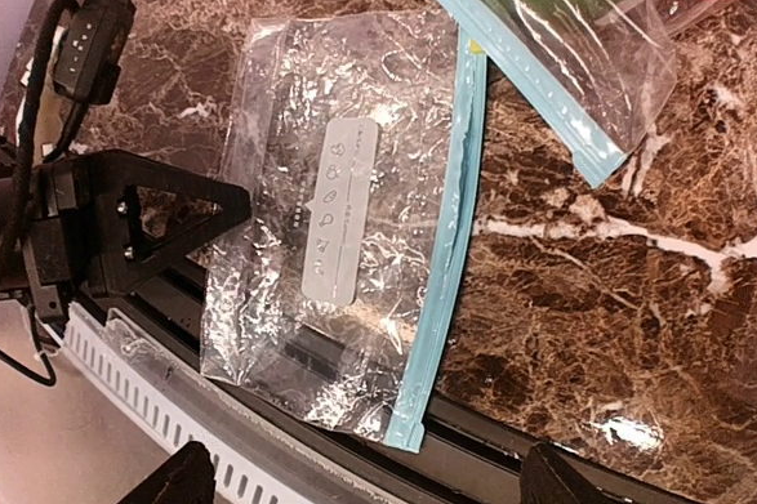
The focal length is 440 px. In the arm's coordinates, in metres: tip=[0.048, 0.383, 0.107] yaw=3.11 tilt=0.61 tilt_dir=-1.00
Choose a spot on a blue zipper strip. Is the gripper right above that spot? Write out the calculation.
Blue zipper strip: pixel (405, 433)
Spot straight below the gripper: (450, 375)
Gap right in the image ≈ -0.019 m
Gap up in the image ≈ -0.028 m
Image right, in the arm's axes = (cos(yaw), sin(yaw)) = (cos(3.11), sin(3.11)) = (-1.000, 0.032)
Image up, in the arm's axes = (-sin(yaw), cos(yaw)) = (-0.032, -1.000)
Move = gap right × image right + gap up × image up = -0.019 × (-1.000, 0.032) + (-0.028) × (-0.032, -1.000) = (0.020, 0.027) m
Goal = tip + move = (0.048, 0.383) + (0.020, 0.027) = (0.068, 0.410) m
Distance to move = √(0.020² + 0.027²) = 0.034 m
Lined up (within 0.02 m)? 0.034 ≥ 0.02, so no
